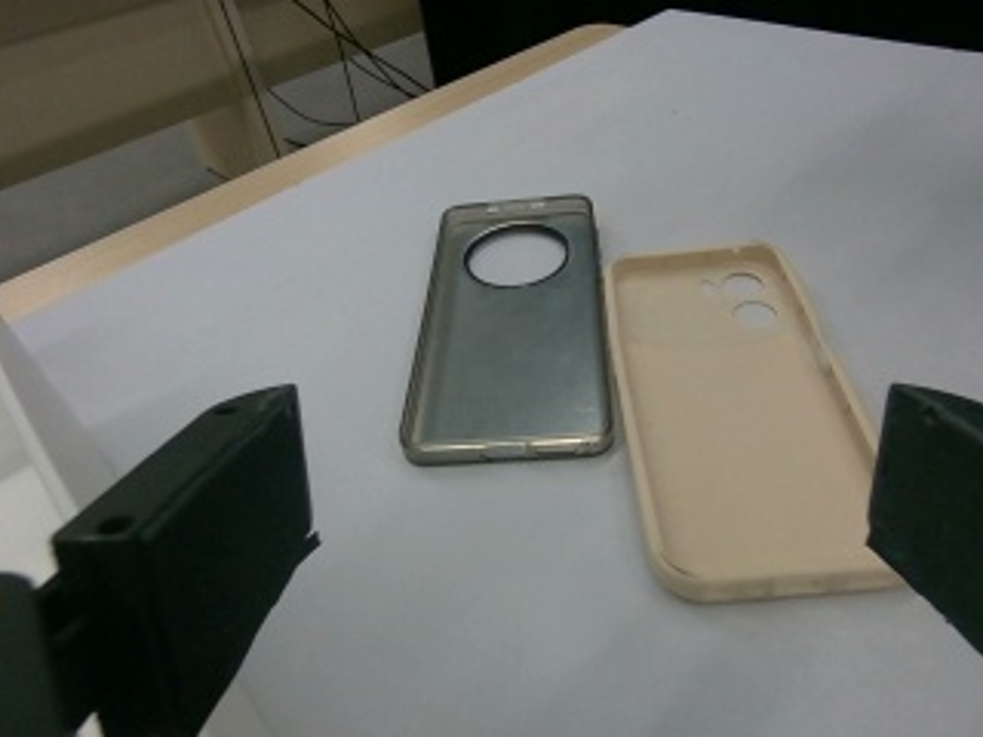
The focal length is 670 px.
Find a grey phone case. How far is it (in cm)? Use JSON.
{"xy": [508, 391], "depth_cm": 27.2}
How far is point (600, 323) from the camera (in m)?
0.298
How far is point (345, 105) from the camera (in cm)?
208.7
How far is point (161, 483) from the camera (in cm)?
6.8
